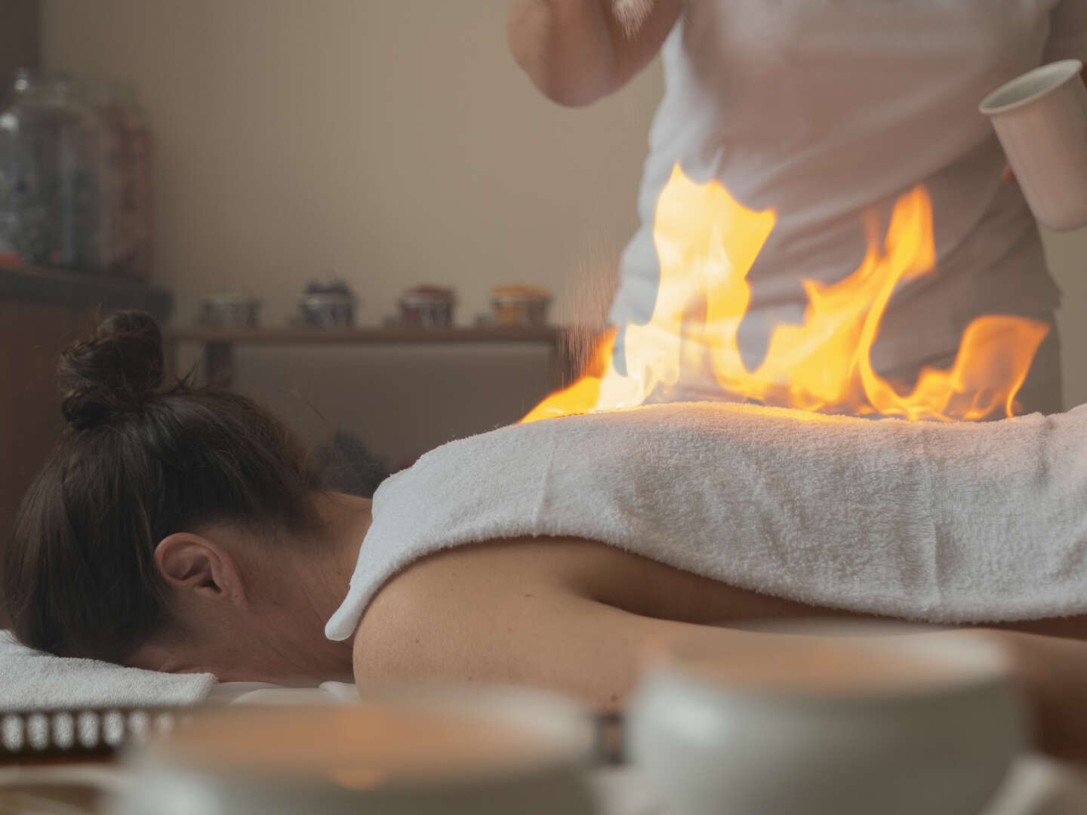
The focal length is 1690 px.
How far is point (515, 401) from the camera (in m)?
2.32
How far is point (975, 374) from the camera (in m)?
1.26
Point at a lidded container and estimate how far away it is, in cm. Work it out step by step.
Pixel: (124, 179)
Endpoints: (115, 81), (133, 279)
Apparent size = √((133 - 115)² + (279 - 81)²) = 199 px
True size ≈ 26.4 cm
Distance from the camera = focal length · true size / apparent size = 1690 · 26.4 / 199 = 224.2 cm
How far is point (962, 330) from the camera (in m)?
1.27
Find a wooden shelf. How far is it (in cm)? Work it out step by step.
Pixel: (375, 336)
Endpoints: (167, 339), (593, 333)
Apparent size = √((593 - 167)² + (339 - 333)²) = 426 px
True size ≈ 54.5 cm
Distance from the camera = focal length · true size / apparent size = 1690 · 54.5 / 426 = 216.2 cm
